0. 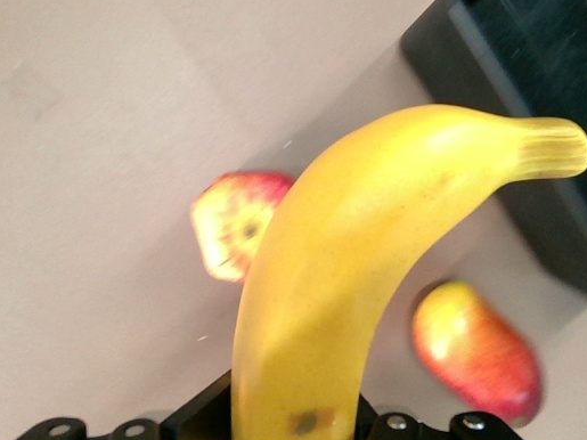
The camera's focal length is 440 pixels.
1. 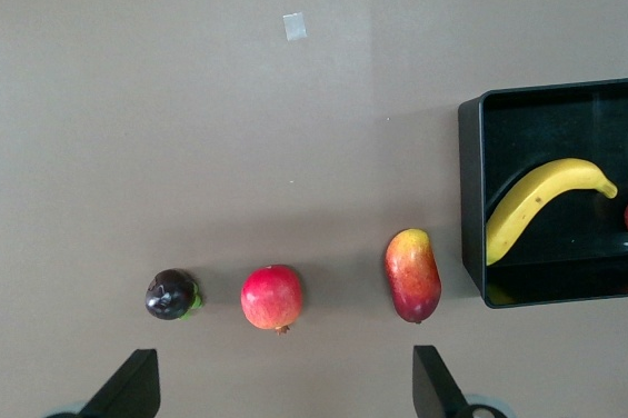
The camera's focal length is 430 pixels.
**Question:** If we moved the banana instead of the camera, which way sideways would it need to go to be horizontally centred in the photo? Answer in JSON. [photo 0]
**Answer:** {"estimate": "left"}

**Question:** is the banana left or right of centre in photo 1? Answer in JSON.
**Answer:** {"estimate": "right"}

